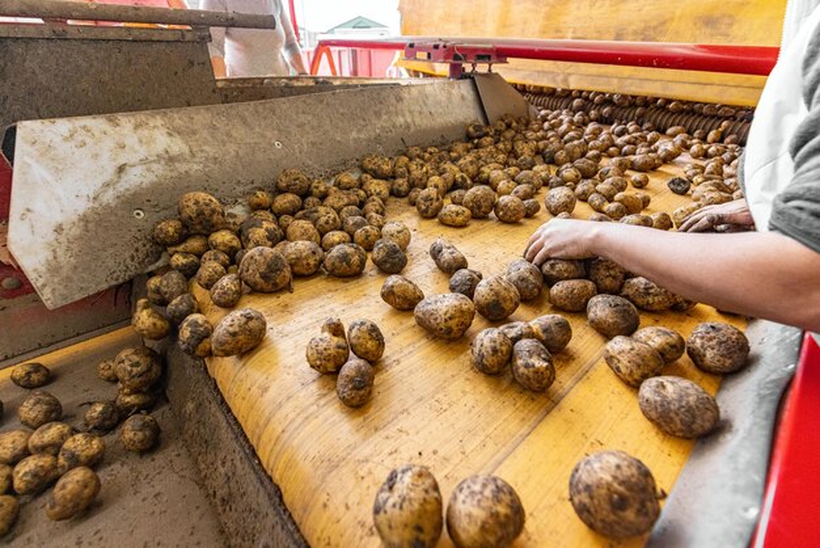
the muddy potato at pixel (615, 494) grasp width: 8.1 cm
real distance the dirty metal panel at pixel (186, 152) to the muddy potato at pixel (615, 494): 88.7 cm
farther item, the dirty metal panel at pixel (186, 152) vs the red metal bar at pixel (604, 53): the red metal bar
